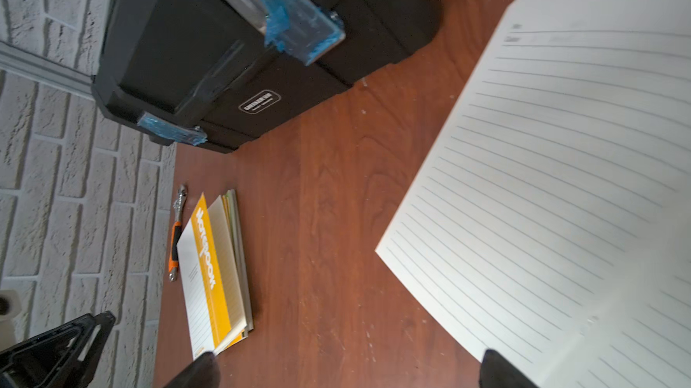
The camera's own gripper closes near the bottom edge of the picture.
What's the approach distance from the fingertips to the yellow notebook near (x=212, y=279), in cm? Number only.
23.9
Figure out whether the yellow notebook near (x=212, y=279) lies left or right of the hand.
left
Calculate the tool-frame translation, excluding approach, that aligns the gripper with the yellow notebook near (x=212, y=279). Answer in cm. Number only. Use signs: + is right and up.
-20.2, -15.7
